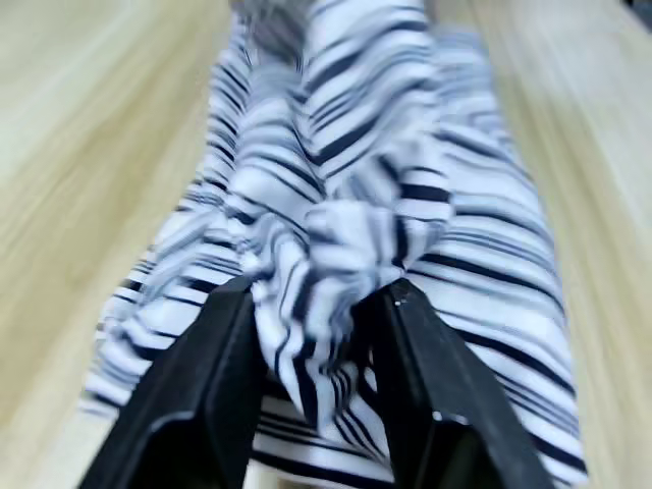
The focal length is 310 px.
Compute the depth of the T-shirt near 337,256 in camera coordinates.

Seen from the camera, the T-shirt near 337,256 lies at a depth of 6.9 cm.

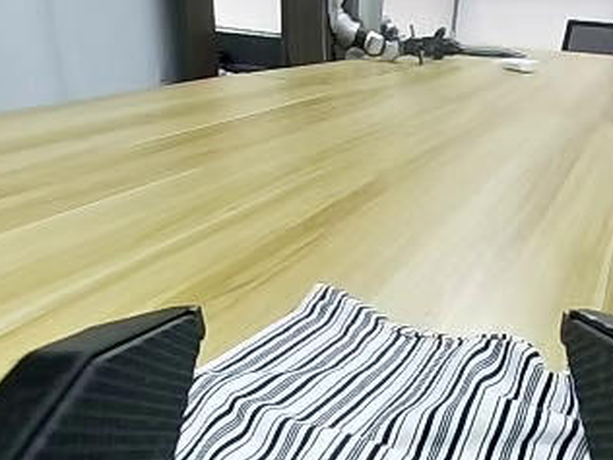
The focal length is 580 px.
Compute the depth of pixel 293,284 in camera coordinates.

Seen from the camera, pixel 293,284 lies at a depth of 48.4 cm.

